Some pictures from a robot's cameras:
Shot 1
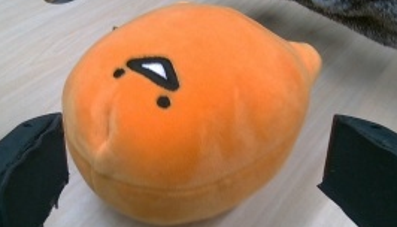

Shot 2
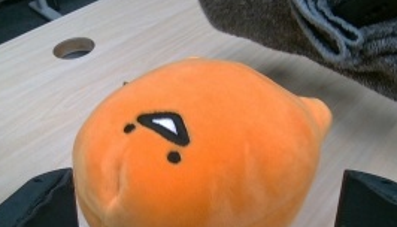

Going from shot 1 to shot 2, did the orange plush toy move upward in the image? no
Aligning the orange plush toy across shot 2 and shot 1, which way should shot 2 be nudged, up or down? up
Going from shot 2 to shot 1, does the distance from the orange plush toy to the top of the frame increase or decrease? decrease
